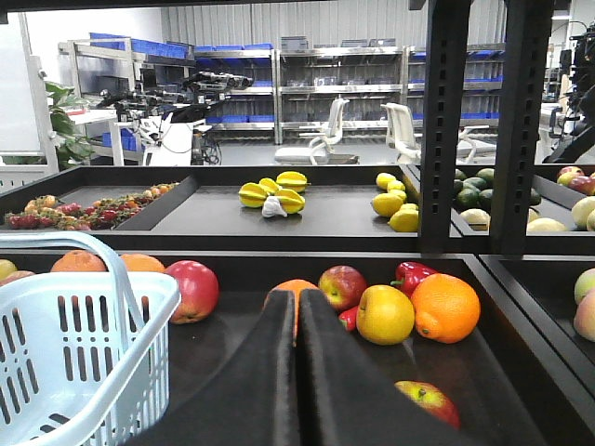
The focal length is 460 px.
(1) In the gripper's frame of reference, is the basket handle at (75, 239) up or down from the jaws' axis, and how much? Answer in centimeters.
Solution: The gripper should go 8.6 cm down.
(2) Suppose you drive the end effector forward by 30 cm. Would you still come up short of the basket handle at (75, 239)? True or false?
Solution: false
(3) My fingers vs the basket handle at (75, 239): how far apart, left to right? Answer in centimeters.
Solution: Looks like 18.5 cm left.
